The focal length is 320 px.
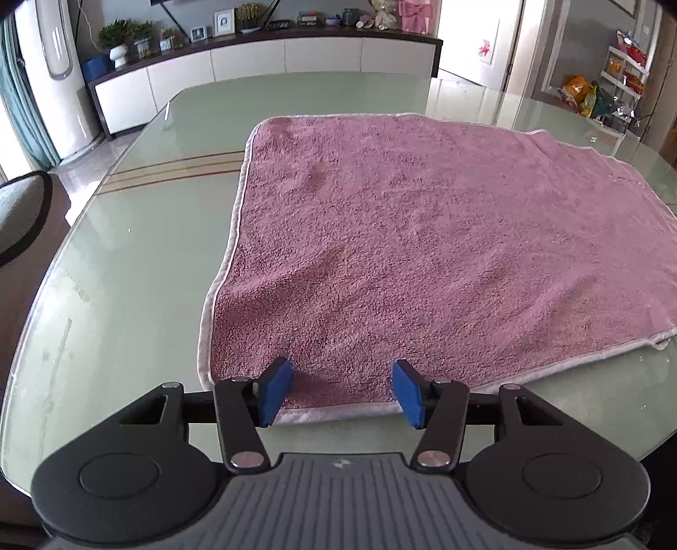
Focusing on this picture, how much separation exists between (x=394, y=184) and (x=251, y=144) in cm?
16.8

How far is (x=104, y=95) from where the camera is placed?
1221mm

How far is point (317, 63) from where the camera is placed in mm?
1323

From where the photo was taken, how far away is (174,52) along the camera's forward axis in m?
1.167

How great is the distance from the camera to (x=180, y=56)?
117.6 cm

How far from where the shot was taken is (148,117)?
1.429 m

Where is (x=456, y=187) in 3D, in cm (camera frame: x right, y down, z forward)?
(11.1, -10.2, 28.0)

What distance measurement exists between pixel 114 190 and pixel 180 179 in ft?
0.309

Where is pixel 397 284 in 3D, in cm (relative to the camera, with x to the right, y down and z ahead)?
(3.7, -0.5, 20.7)

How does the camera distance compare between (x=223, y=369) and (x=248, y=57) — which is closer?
(x=223, y=369)

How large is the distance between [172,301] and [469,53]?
9.850 ft

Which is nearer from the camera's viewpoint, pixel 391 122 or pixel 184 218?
pixel 184 218

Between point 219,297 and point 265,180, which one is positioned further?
point 265,180

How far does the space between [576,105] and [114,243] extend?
2684 mm

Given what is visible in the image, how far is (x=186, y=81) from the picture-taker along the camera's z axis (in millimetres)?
1300

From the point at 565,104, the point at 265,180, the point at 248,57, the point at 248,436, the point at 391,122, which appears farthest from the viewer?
the point at 565,104

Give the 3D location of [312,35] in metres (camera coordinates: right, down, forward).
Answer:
(-0.146, -1.293, 1.200)

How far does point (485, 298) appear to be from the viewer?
20.2 centimetres

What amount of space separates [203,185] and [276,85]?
31.8cm

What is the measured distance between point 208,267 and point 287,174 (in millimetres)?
122

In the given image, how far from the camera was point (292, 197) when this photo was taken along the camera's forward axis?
26.1 centimetres

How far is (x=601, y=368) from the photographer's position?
16.9 centimetres

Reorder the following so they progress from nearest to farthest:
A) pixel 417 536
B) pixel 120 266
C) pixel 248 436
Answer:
1. pixel 417 536
2. pixel 248 436
3. pixel 120 266
